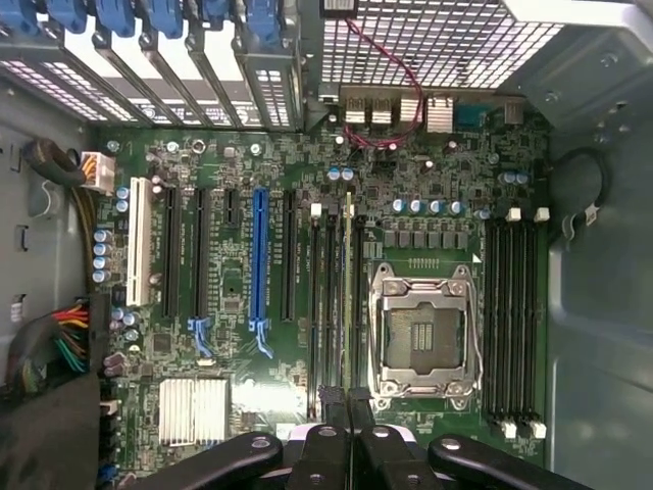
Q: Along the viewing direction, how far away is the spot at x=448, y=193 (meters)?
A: 0.289 m
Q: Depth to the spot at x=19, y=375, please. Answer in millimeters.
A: 208 mm
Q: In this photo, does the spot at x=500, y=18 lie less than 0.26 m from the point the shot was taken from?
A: yes
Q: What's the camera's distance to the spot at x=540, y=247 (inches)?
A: 11.4 in
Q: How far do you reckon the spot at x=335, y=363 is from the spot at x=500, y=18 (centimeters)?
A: 22.3 cm
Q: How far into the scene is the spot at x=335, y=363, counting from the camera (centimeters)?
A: 28.2 cm
